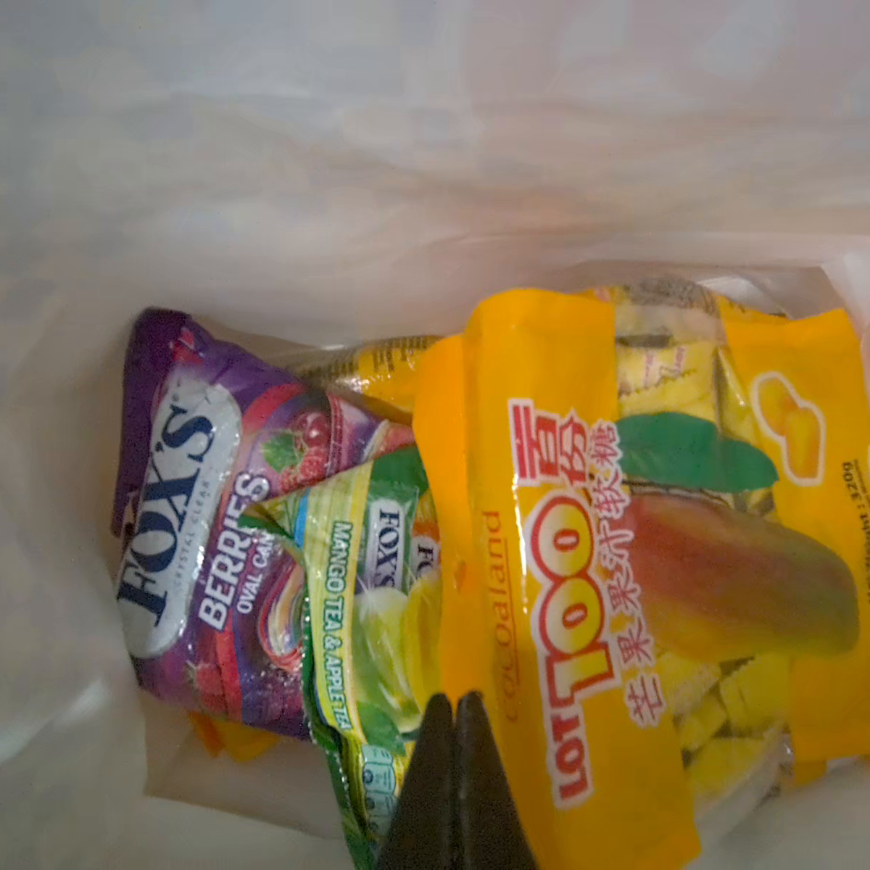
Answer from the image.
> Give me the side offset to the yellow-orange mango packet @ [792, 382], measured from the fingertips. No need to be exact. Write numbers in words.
one hundred six millimetres right
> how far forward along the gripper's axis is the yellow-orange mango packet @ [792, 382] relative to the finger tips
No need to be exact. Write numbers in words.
eighty-three millimetres
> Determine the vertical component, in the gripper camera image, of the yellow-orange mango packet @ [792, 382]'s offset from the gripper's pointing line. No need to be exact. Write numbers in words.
thirty-three millimetres up
